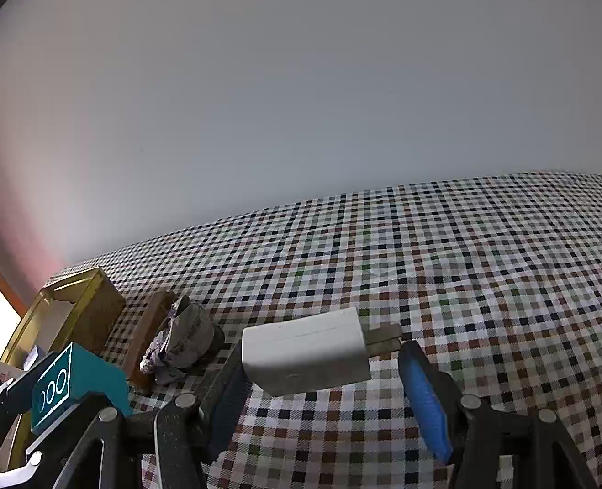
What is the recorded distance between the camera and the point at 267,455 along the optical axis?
11.7 centimetres

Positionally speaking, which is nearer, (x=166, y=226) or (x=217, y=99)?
(x=217, y=99)

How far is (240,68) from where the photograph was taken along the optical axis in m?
0.277

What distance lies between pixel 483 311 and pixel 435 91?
254 mm

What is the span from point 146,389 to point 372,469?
0.165m

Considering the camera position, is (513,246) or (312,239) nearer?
(513,246)

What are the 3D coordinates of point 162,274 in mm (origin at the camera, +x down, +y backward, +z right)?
(32, -302, -165)

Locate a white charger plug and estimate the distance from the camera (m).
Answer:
[307, 351], 0.092 m

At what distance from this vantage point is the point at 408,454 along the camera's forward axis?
9.9cm

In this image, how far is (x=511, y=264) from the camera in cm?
17.6

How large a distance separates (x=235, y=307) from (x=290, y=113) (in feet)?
0.737

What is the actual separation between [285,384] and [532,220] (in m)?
0.276

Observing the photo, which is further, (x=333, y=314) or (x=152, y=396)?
(x=152, y=396)

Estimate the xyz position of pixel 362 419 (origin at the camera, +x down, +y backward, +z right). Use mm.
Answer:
(90, -123, 31)

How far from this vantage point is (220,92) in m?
0.295

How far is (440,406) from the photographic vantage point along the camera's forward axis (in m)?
0.063

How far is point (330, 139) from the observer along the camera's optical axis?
1.040 ft

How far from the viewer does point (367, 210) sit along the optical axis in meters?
0.296
